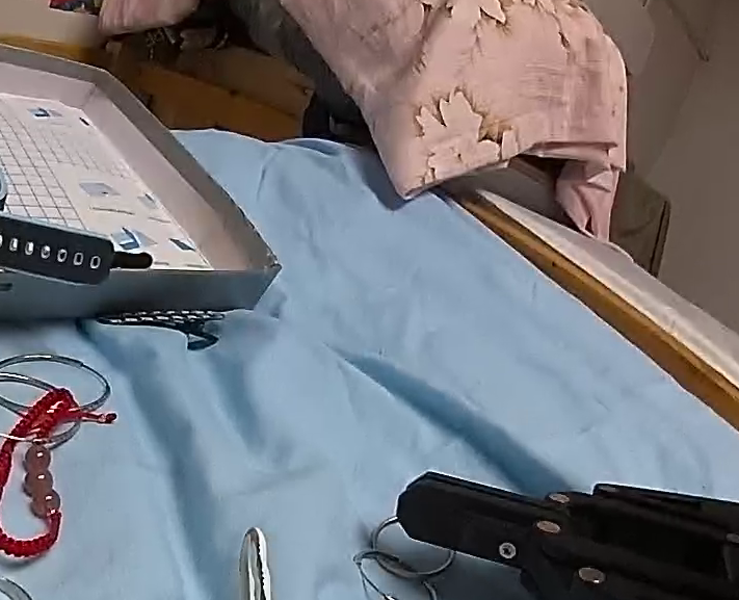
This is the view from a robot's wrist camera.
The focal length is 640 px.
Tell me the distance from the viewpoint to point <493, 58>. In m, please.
0.588

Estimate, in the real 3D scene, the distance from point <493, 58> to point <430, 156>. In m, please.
0.146

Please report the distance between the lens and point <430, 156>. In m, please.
0.534

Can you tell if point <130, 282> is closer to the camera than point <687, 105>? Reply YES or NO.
YES.

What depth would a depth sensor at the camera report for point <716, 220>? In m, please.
2.478

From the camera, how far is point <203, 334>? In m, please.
0.283

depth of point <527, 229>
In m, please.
0.594

